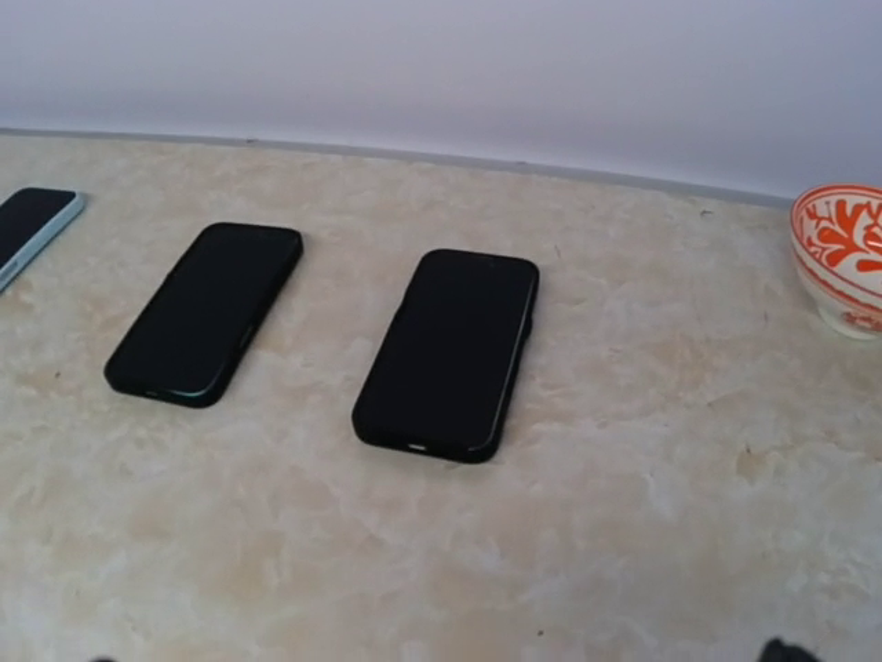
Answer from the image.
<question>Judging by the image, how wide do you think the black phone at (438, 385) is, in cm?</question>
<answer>Something like 7.6 cm.</answer>
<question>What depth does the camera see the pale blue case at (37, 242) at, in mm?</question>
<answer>It's 481 mm away.</answer>
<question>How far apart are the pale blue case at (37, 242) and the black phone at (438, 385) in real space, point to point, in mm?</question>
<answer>334 mm</answer>
